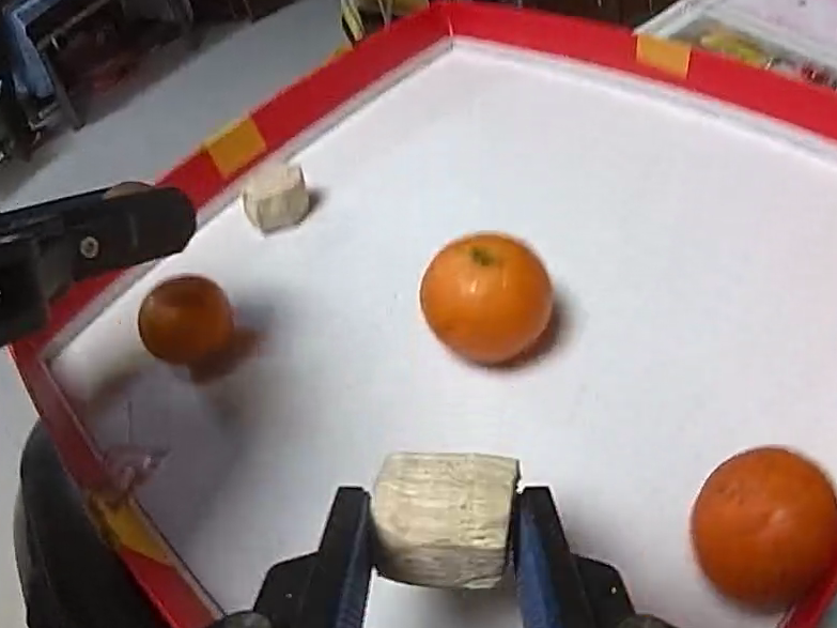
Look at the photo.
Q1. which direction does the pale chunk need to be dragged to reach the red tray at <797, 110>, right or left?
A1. right

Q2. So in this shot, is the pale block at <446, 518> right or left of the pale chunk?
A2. right

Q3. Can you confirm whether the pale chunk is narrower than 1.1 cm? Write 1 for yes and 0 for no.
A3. 0

